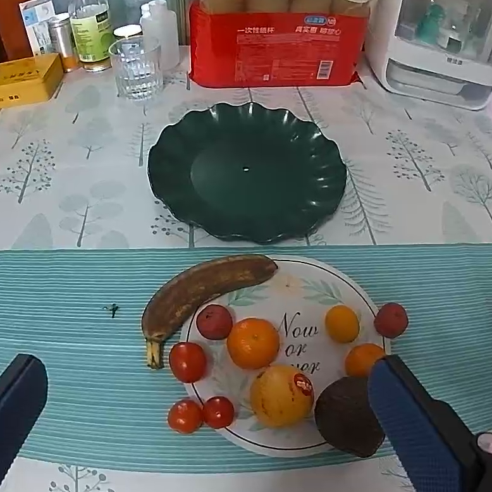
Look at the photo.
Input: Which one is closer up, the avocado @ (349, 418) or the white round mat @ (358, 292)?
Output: the avocado
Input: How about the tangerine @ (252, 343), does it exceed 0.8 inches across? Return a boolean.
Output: true
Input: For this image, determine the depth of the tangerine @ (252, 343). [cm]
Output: 31.8 centimeters
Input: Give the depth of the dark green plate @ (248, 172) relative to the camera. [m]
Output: 0.474 meters
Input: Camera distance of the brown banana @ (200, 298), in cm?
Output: 35.7 centimeters
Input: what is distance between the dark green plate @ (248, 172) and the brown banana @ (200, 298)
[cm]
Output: 19.1 centimeters
